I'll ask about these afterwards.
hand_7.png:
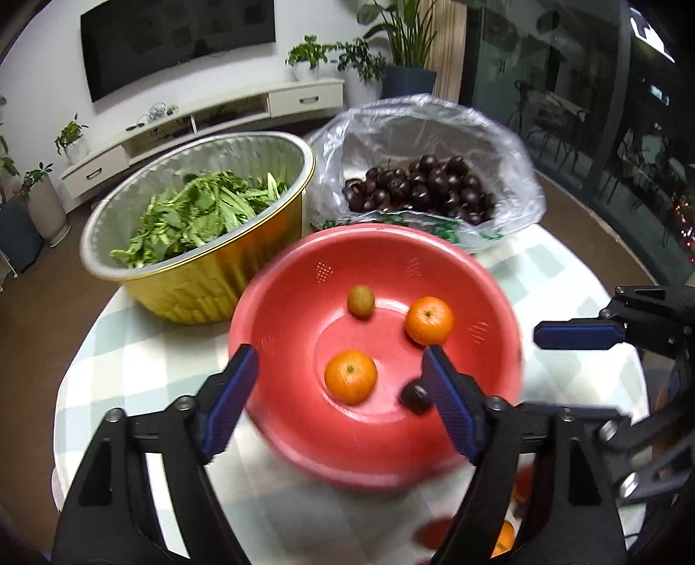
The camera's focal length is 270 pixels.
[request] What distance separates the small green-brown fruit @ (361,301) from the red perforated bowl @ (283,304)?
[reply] 6.4 cm
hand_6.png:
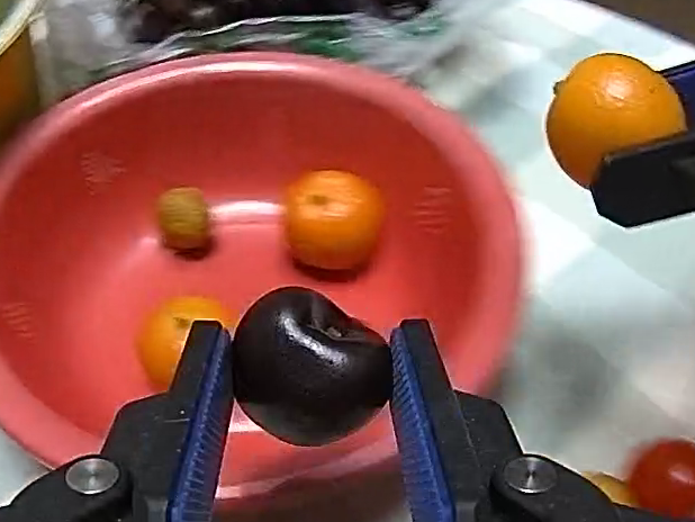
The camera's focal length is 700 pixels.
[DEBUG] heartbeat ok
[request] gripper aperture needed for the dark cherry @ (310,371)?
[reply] 2.9 cm
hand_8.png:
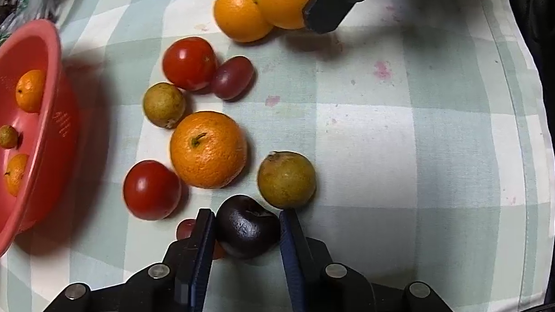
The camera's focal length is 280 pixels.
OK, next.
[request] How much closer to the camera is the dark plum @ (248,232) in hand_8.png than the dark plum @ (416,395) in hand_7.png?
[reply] 4.8 cm
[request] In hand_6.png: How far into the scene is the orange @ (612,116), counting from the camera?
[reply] 16.0 cm
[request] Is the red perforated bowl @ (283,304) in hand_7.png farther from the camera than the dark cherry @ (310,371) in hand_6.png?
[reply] yes
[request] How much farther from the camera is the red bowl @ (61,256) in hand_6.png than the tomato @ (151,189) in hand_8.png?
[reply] 13.3 cm
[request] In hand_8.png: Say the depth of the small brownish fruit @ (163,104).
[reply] 14.8 cm
